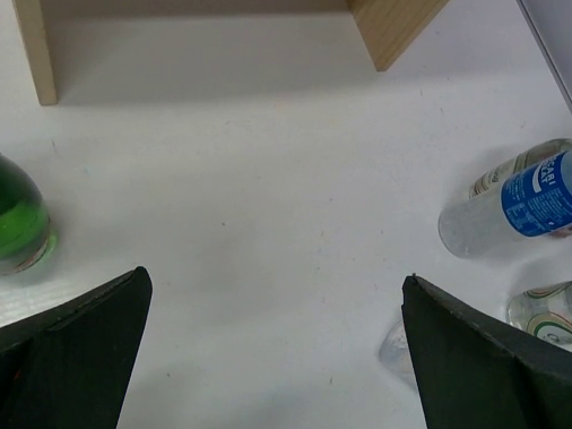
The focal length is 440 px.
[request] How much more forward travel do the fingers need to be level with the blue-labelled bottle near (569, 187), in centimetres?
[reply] Approximately 18.9 cm.
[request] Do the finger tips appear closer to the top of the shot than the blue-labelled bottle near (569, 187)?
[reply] No.
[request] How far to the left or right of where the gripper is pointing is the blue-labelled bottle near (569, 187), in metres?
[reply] Maybe 0.241 m to the right.
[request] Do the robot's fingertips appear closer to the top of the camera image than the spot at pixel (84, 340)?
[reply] Yes.
